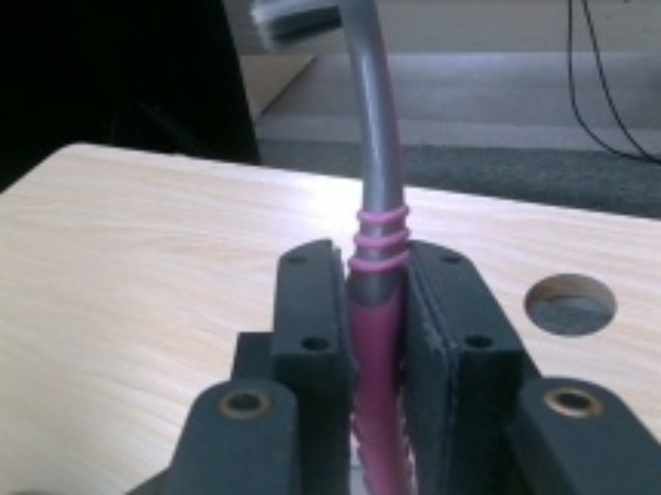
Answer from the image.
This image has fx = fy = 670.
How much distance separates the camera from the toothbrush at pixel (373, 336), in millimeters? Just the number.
98
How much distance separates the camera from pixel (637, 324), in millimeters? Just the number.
364
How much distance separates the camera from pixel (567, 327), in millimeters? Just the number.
384
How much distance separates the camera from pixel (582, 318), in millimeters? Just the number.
388
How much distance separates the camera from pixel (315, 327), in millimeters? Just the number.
83
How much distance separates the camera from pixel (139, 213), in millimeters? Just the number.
571
